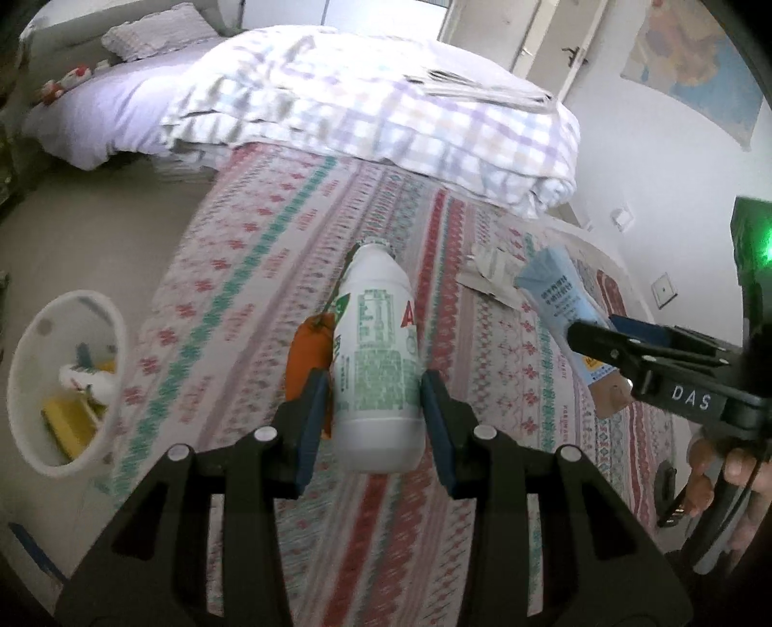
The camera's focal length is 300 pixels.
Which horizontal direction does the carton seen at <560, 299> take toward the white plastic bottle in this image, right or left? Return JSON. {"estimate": "left"}
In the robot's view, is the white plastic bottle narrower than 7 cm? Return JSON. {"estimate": true}
